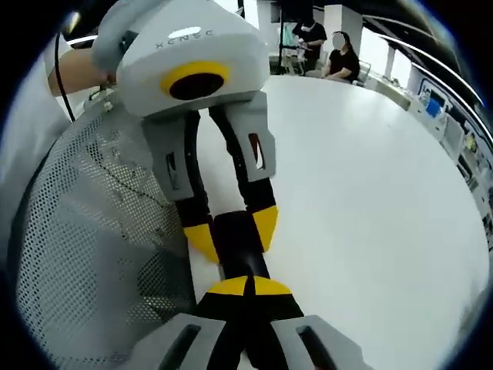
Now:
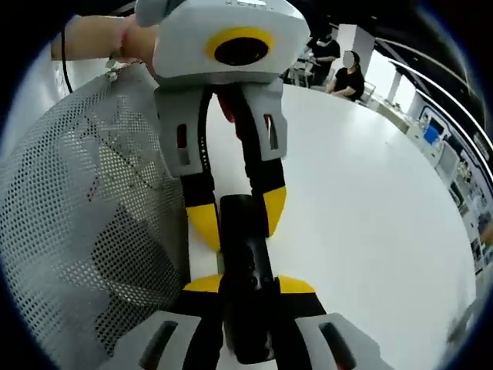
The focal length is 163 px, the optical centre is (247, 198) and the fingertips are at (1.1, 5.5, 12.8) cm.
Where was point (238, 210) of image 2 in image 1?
[232, 228]
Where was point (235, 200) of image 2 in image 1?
[229, 219]
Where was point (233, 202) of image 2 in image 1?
[227, 220]
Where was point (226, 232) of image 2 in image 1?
[223, 246]
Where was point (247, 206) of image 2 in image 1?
[240, 224]
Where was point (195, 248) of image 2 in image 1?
[197, 261]
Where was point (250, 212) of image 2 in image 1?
[243, 230]
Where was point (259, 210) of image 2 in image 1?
[252, 229]
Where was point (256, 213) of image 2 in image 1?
[249, 231]
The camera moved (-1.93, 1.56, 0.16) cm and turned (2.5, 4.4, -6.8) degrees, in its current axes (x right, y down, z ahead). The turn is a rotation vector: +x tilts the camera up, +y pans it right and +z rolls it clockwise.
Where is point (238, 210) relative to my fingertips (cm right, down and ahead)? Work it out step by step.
In image 1: (232, 228)
Lens distortion: small
Corrected for the turn = (232, 228) rotated by (-2.5, -4.4, 6.8) degrees = (215, 233)
Shift in x = 215 − 238 = -23 px
Pixels from centre = 215 − 247 = -32 px
Depth = (focal length × move right − pixels from centre × move ahead) / shift = (163 × (-1.93) − (-32) × 0.16) / (-23) = (-314.59 − (-5.12)) / (-23) = -309.47 / (-23) = 13.5 cm
Right of the camera = (x − centre x) × depth / focal length = (238 − 247) × 13.5 / 163 = -0.7 cm
Down from the camera = (y − centre y) × depth / focal length = (210 − 198) × 13.5 / 163 = 1.0 cm
Offset = (right, down, depth) − fingertips = (-0.7, 1.0, 13.5) − (1.1, 5.5, 12.8) = (-1.8, -4.5, 0.7) cm
If I closed now, would that point be between the fingertips? no
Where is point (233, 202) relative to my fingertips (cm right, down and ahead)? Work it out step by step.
In image 1: (227, 220)
Lens distortion: small
Corrected for the turn = (227, 220) rotated by (-2.5, -4.4, 6.8) degrees = (211, 224)
Shift in x = 211 − 233 = -22 px
Pixels from centre = 211 − 247 = -36 px
Depth = (focal length × move right − pixels from centre × move ahead) / shift = (163 × (-1.93) − (-36) × 0.16) / (-22) = (-314.59 − (-5.76)) / (-22) = -308.83 / (-22) = 14.0 cm
Right of the camera = (x − centre x) × depth / focal length = (233 − 247) × 14.0 / 163 = -1.2 cm
Down from the camera = (y − centre y) × depth / focal length = (202 − 198) × 14.0 / 163 = 0.3 cm
Offset = (right, down, depth) − fingertips = (-1.2, 0.3, 14.0) − (1.1, 5.5, 12.8) = (-2.3, -5.2, 1.2) cm
If I closed now, would that point be between the fingertips? no
